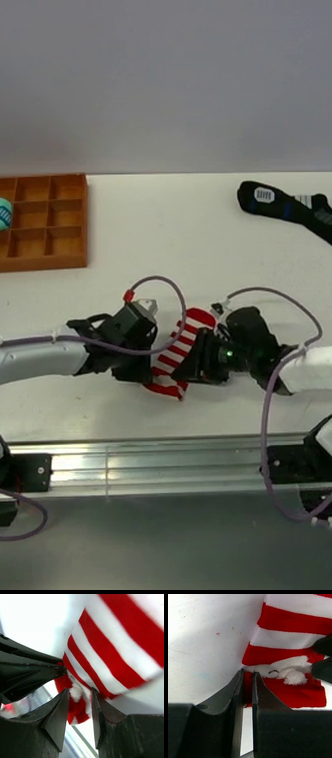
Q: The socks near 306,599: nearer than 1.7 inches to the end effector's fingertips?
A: no
